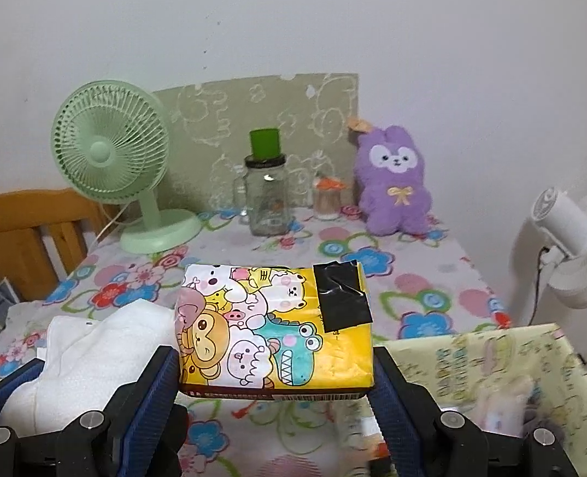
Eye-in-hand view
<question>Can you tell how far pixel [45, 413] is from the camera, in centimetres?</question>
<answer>The camera is 8.5 cm from pixel [45, 413].</answer>
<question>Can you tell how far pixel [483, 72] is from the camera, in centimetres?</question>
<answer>The camera is 57.4 cm from pixel [483, 72].</answer>
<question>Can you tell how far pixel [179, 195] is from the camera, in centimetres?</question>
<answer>The camera is 72.3 cm from pixel [179, 195].</answer>
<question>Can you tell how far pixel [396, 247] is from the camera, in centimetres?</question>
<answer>The camera is 54.4 cm from pixel [396, 247].</answer>
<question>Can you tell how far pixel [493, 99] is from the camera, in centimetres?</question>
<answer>The camera is 59.7 cm from pixel [493, 99].</answer>
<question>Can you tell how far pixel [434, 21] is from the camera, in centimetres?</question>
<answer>The camera is 53.5 cm from pixel [434, 21].</answer>
